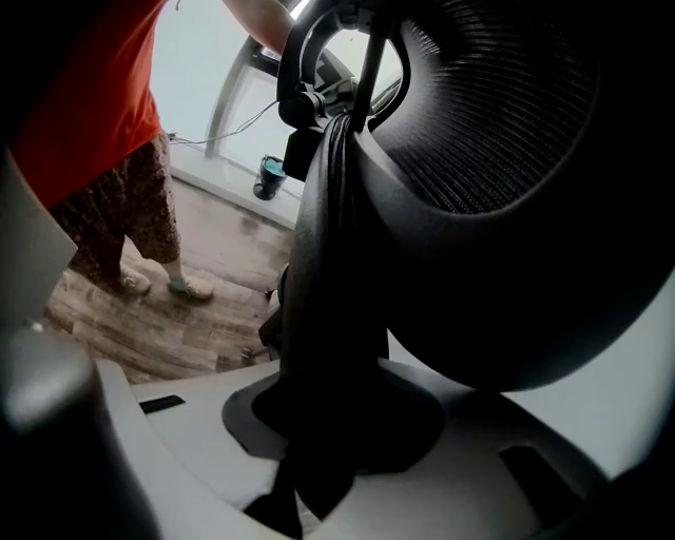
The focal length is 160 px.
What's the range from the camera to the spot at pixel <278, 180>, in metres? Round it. 1.04
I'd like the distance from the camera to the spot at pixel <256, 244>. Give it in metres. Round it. 1.12
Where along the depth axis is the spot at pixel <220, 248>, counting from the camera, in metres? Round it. 0.95
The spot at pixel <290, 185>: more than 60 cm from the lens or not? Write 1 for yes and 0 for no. 1
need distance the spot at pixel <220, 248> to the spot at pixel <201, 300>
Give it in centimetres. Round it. 38
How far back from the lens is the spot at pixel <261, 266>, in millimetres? 1072
